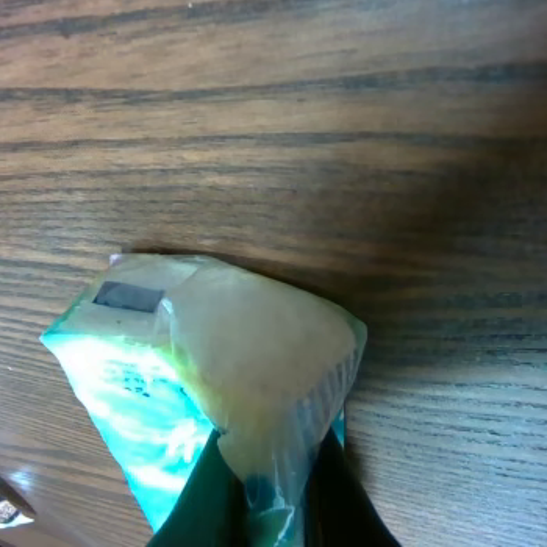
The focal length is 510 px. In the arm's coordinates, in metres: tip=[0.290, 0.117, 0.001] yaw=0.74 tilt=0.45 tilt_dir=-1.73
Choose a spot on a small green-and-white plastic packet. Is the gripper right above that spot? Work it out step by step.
Small green-and-white plastic packet: at (211, 368)
Spot straight below the gripper: (313, 397)
Gap right in the image ≈ -0.011 m
Gap up in the image ≈ 0.026 m
Image right, in the arm's axes = (cos(yaw), sin(yaw)) = (cos(0.74), sin(0.74)) = (0.738, 0.674)
Image up, in the arm's axes = (-sin(yaw), cos(yaw)) = (-0.674, 0.738)
Move = gap right × image right + gap up × image up = -0.011 × (0.738, 0.674) + 0.026 × (-0.674, 0.738) = (-0.026, 0.012) m
Target = tip + move = (0.290, 0.117) + (-0.026, 0.012) = (0.264, 0.129) m
Distance to move = √((-0.026)² + 0.012²) = 0.029 m
Lined up (within 0.02 m)? 0.029 ≥ 0.02, so no
